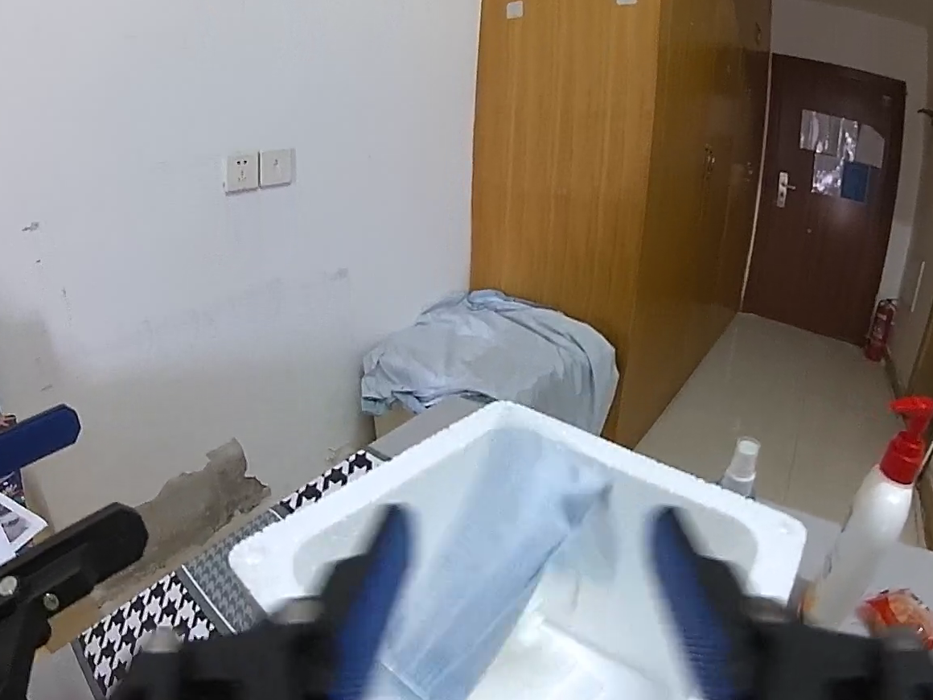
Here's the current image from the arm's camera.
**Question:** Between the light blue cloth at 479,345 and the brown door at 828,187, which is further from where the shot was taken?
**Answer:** The brown door.

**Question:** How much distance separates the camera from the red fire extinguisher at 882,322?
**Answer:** 2.775 meters.

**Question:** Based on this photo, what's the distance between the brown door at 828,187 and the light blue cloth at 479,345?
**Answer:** 3.017 meters.

